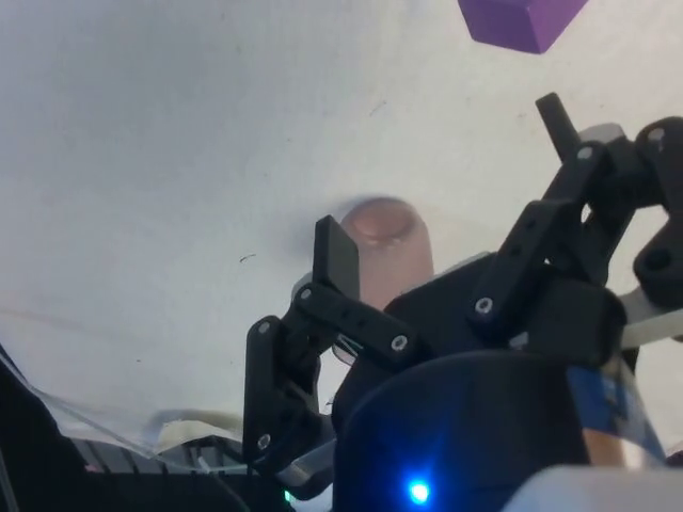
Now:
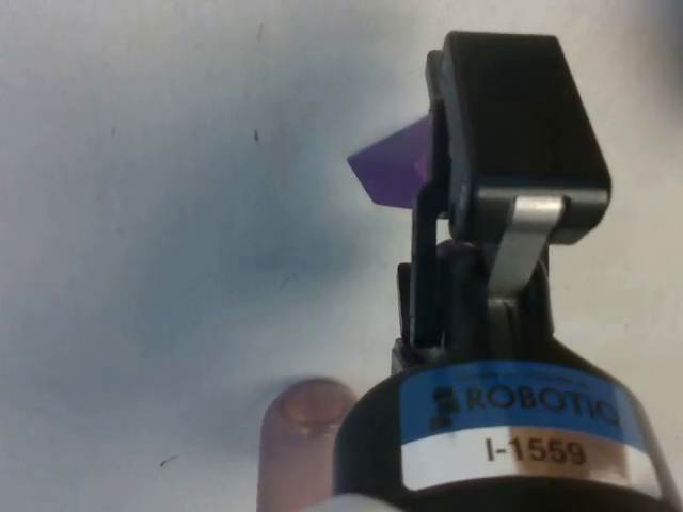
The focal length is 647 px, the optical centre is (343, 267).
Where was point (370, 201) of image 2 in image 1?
[470, 38]
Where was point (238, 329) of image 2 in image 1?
[327, 148]
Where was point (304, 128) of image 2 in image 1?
out of view
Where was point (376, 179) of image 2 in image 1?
[482, 18]
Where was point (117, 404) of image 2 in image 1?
[211, 207]
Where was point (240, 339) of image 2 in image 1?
[327, 158]
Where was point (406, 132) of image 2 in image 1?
out of view
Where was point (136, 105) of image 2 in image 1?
out of view
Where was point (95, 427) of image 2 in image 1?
[189, 224]
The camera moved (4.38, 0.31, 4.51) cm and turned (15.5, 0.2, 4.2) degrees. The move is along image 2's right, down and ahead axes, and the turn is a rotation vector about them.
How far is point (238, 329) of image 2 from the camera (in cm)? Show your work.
Same point in image 1: (327, 148)
Lens distortion: small
Corrected for the turn = (327, 148) rotated by (-15.5, -0.2, -4.2) degrees = (323, 326)
Shift in x = 323 - 238 = 85 px
Pixels from centre = 323 - 343 = -20 px
Depth = (focal length * move right - pixels from centre * move ahead) / shift = (647 * 4.38 - (-20) * 4.51) / 85 = (2833.86 - (-90.2)) / 85 = 2924.06 / 85 = 34.4 cm
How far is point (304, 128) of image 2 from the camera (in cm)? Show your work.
Same point in image 1: out of view, so can't triangulate
Depth by eye ~ 27.3 cm
